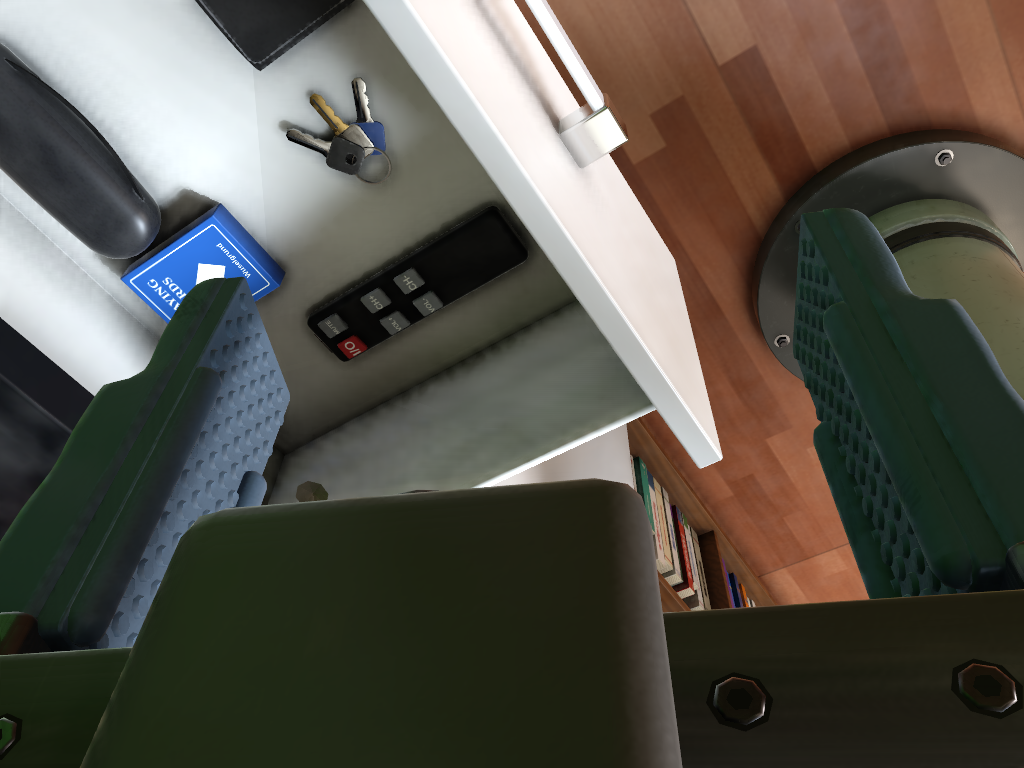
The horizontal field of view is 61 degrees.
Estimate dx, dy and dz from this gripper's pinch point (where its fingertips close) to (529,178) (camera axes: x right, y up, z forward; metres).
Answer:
(0.005, 0.076, 0.221)

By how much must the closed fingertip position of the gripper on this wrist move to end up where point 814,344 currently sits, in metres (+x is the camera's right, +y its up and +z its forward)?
(0.046, -0.007, -0.018)

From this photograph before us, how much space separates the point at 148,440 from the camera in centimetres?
12.0

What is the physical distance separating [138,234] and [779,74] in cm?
99.5

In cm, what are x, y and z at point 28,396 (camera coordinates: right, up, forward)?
(-23.2, -0.6, 42.1)

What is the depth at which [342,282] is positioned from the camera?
636 millimetres

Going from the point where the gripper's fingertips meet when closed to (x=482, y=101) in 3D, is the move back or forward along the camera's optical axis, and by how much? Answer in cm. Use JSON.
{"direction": "forward", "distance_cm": 20.8}

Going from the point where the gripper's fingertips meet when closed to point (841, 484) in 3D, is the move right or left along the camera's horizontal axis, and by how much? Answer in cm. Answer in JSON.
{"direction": "right", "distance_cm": 4.5}

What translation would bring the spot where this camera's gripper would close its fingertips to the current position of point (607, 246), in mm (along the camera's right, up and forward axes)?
(48, 59, 298)

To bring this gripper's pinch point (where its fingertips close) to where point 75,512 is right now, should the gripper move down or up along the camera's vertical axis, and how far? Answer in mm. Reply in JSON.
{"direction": "down", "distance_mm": 29}

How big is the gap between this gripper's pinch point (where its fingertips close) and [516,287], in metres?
0.480

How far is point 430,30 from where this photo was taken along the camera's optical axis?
1.129ft

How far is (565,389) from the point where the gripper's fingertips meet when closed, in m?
0.411

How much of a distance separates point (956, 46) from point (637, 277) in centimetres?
101.5

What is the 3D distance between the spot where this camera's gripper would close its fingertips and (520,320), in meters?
0.495

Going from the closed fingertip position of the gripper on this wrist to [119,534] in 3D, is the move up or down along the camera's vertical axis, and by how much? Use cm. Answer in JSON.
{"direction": "down", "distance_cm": 3.1}

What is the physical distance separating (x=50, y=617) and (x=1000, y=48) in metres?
1.442

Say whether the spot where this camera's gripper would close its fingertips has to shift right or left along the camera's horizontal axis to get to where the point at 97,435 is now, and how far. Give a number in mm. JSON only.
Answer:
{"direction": "left", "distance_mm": 60}

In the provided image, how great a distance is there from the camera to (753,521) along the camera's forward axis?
1824mm

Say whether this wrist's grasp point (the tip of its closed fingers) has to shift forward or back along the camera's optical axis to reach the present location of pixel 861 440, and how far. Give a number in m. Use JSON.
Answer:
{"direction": "back", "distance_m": 0.037}
